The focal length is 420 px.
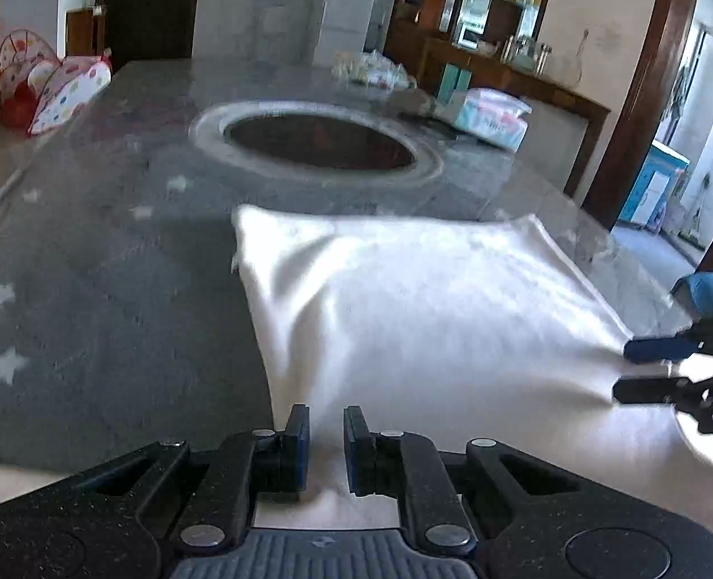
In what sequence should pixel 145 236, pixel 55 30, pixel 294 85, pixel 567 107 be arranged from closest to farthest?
pixel 145 236 → pixel 294 85 → pixel 567 107 → pixel 55 30

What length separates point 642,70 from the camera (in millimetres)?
1546

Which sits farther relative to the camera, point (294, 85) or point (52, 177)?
point (294, 85)

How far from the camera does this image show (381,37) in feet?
12.53

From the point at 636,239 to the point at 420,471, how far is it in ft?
10.55

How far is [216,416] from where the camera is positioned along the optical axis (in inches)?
6.76

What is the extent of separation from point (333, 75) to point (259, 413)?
86.9 cm

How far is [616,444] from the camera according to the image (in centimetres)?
20.0

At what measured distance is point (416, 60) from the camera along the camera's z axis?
3.64 m

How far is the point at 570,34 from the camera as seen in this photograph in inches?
75.40

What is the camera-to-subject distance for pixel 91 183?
31.2 centimetres

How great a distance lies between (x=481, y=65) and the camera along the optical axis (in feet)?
5.56

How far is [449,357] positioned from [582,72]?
8.099 ft

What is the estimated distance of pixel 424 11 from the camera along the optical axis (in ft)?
11.27

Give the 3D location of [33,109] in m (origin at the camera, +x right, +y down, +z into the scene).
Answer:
(-2.162, -1.283, 2.033)

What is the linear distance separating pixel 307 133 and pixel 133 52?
4.18m

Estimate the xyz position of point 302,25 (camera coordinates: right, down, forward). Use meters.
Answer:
(-0.491, -2.684, 3.609)

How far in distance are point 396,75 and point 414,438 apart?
3.279 ft

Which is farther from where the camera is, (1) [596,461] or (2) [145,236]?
(2) [145,236]

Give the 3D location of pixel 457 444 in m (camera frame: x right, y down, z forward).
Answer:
(0.048, 0.071, 0.183)

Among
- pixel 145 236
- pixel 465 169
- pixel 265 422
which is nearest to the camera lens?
pixel 265 422

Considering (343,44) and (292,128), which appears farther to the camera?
(343,44)

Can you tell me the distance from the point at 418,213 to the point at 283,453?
302 millimetres
